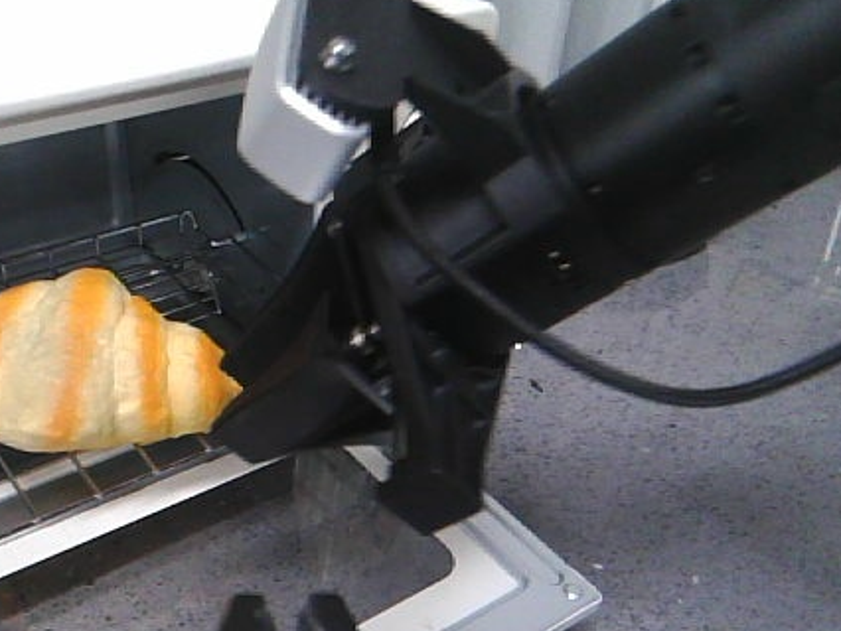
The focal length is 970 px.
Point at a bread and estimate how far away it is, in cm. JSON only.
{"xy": [64, 363], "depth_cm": 32.7}
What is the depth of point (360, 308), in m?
0.264
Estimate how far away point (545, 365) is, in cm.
53.0
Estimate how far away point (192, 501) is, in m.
0.444
